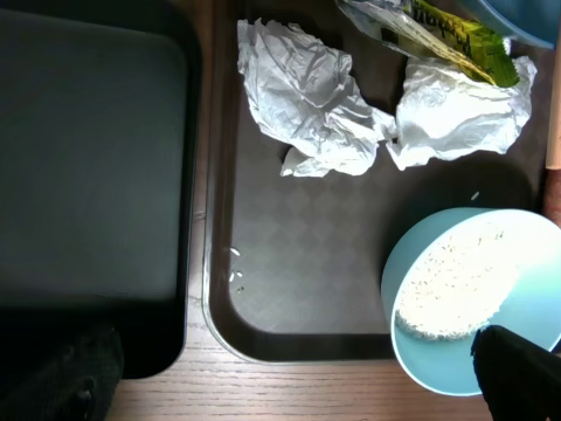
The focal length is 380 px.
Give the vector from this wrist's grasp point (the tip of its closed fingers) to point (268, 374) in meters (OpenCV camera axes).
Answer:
(-0.012, 0.080, 0.168)

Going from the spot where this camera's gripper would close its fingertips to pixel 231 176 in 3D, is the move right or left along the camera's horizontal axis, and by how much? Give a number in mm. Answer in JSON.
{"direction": "left", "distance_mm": 31}

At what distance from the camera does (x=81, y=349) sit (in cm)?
8.0

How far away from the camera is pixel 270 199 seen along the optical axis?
22.5 cm

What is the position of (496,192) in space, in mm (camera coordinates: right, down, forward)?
(143, -12, 244)

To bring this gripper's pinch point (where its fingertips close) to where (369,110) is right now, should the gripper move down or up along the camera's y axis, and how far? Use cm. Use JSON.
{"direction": "up", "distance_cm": 8.5}

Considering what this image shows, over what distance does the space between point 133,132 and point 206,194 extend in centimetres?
5.0

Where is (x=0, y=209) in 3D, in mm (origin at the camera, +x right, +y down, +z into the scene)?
(-149, 0, 208)

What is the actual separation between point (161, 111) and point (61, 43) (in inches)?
2.19

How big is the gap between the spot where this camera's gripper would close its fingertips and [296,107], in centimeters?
12.4

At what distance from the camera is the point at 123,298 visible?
0.230 metres

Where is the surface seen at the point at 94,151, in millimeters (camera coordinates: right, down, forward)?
(-99, -31, 206)

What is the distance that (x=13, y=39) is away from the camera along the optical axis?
0.187 meters

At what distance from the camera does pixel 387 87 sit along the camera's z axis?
8.53 inches

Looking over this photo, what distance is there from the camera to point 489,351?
0.088 metres

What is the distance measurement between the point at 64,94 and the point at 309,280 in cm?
17.1

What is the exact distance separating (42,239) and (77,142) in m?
0.059

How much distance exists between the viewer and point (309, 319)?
9.89 inches

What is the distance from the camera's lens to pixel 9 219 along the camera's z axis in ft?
0.688

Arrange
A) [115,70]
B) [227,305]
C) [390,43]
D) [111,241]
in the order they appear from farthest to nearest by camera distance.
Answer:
1. [227,305]
2. [111,241]
3. [115,70]
4. [390,43]

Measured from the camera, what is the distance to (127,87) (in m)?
0.199

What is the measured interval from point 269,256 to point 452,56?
0.481ft

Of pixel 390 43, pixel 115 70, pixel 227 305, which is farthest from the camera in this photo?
pixel 227 305

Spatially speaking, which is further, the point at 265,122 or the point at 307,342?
the point at 307,342

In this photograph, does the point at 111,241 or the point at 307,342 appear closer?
the point at 111,241

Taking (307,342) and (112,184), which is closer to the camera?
(112,184)

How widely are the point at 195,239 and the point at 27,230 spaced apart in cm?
9.0
